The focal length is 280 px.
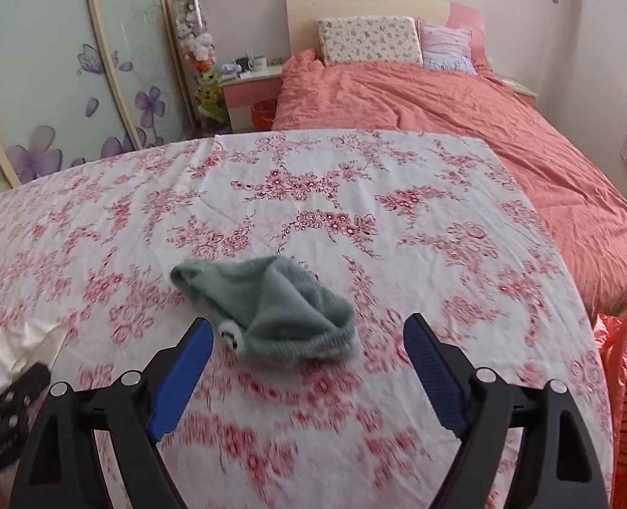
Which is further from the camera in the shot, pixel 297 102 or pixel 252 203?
pixel 297 102

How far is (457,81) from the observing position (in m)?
1.274

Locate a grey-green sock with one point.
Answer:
[274, 299]

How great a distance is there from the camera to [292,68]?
136.2cm

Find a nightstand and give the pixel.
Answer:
(251, 89)

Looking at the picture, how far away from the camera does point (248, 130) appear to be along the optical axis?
5.666 feet

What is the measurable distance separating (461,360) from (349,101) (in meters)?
1.136

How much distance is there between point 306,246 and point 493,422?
151 millimetres

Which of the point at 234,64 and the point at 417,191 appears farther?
the point at 234,64

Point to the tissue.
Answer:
[18,349]

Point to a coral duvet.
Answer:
(448, 107)

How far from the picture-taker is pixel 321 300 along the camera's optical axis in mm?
126

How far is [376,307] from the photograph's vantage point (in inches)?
6.00

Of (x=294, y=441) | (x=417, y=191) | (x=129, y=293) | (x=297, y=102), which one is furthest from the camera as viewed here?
(x=297, y=102)

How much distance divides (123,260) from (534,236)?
1.076ft

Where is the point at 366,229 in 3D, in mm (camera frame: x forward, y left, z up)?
(191, -36, 17)

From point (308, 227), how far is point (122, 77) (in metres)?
1.622

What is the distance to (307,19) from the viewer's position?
1395 millimetres

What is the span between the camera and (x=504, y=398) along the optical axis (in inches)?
2.27

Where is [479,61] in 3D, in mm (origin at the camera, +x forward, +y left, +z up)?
(1454, -1243, 1411)

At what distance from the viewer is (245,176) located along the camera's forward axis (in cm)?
24.2
